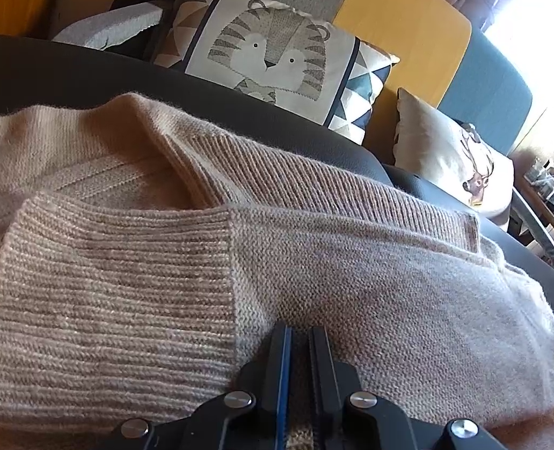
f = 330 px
Q: What is the distance between the camera and pixel (462, 300)?
A. 0.159 m B. 0.228 m
A: A
Q: What is the distance between the camera and pixel (196, 179)?
A. 0.251 m B. 0.409 m C. 0.154 m
A: C
Q: What is the distance between the camera and pixel (45, 258)?
A. 0.147 m B. 0.060 m C. 0.229 m D. 0.094 m
A: D
Q: What is the distance between the camera and pixel (419, 47)?
A. 0.744 m B. 0.392 m
A: A
Q: What is the distance between the camera and pixel (174, 46)?
A. 0.600 m B. 0.303 m
A: A
